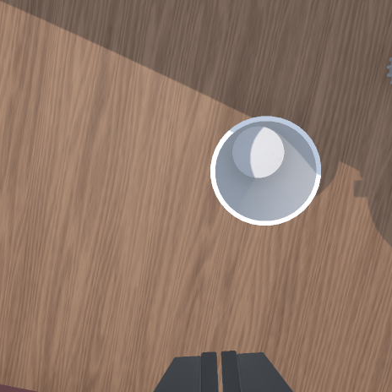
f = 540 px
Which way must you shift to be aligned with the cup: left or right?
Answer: right
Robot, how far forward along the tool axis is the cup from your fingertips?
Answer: 14.3 inches
